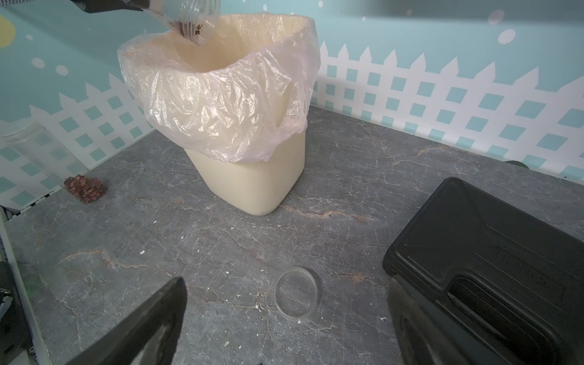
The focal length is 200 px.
Check whether the distance from the camera to the surface at (295, 289) is below 800 mm.
Yes
Given 100 mm, is the surface at (74, 313) nearer the camera than that?
No
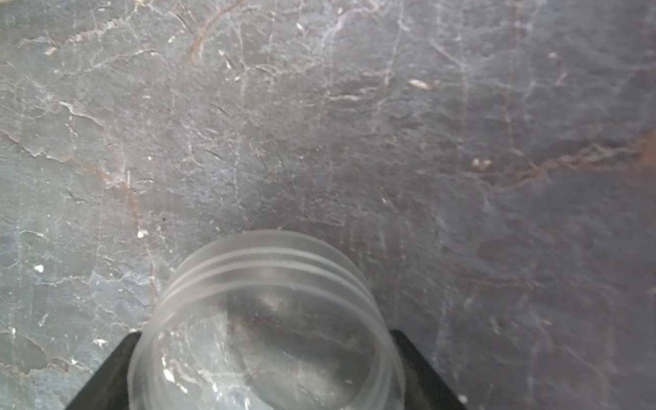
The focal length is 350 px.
Check whether the distance from the camera to the surface at (439, 248) is below 53 mm.
No
Given 200 mm, is the surface at (122, 261) nearer the camera than that?
Yes
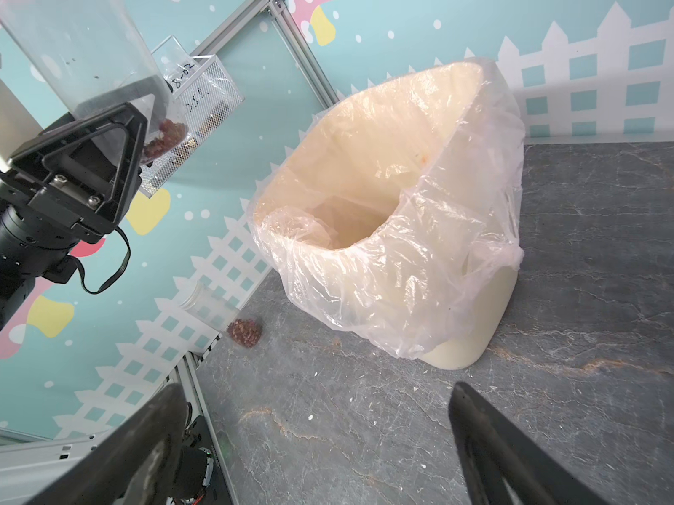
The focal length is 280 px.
Check whether the distance from the camera to the surface at (44, 243) is below 100 mm.
No
Given 46 mm, is the surface at (483, 473) nearer the camera than that?
No
